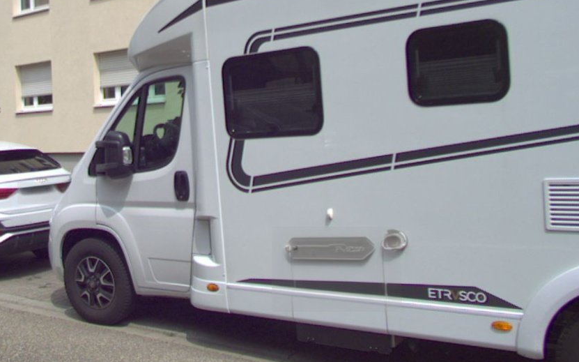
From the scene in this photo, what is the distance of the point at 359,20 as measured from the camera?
423 centimetres

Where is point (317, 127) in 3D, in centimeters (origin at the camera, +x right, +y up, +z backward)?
(16, 32, -444)

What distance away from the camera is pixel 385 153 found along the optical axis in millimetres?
4303

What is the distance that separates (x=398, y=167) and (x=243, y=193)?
41.6 inches

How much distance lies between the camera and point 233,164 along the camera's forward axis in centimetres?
478

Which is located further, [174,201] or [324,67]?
[174,201]

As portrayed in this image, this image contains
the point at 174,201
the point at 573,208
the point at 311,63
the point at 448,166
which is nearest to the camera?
the point at 573,208

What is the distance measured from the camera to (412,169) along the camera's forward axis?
13.8ft

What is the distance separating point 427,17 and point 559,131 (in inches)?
34.9

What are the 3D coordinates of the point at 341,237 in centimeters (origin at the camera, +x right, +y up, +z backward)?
(29, -33, -442)

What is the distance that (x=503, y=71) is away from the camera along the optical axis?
13.0 ft

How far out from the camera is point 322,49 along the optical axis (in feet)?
14.4

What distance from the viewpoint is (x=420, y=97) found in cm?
415

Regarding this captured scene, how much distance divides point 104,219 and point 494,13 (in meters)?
3.22

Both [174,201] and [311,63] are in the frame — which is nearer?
[311,63]

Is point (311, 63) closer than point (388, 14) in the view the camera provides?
No

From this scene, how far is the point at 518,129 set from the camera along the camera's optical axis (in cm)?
393

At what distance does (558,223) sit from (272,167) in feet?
5.32

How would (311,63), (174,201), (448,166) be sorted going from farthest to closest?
(174,201)
(311,63)
(448,166)

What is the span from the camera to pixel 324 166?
4.47 m

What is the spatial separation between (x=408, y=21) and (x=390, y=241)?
1227 millimetres

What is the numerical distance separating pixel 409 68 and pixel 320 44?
57 centimetres

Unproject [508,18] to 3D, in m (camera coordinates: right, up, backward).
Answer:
(1.07, 0.80, -3.80)
